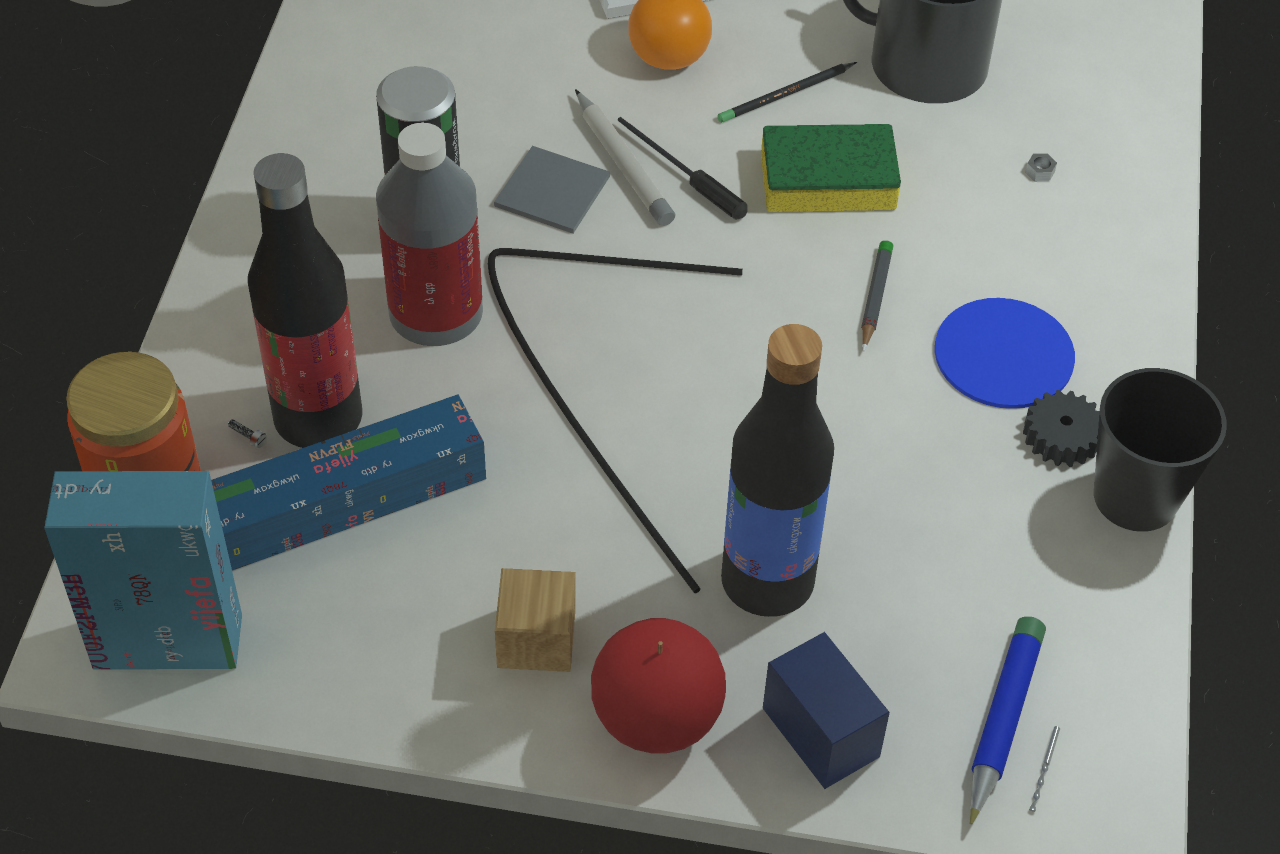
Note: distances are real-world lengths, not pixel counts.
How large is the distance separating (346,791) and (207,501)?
92.3 centimetres

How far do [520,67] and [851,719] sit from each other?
0.643 meters

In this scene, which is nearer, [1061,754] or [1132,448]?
[1061,754]

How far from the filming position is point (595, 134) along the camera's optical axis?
1.621 meters

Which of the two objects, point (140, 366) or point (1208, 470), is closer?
point (140, 366)

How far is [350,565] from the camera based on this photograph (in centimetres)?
138.7

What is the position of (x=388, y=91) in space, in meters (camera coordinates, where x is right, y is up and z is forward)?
(-0.169, 0.226, 1.461)

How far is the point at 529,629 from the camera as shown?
1306 millimetres

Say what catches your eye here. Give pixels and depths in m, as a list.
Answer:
- gear (1062, 428): 1.445 m

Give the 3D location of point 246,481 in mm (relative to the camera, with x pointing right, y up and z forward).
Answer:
(-249, -34, 1374)

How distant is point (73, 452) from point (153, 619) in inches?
43.72

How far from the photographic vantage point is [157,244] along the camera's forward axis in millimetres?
2539

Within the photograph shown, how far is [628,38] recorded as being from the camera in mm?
1695

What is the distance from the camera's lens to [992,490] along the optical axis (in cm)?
143.3

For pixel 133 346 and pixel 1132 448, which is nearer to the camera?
pixel 1132 448

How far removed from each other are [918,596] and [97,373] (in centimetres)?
53.3

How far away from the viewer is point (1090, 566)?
1.397 m

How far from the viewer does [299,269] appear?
1319 millimetres
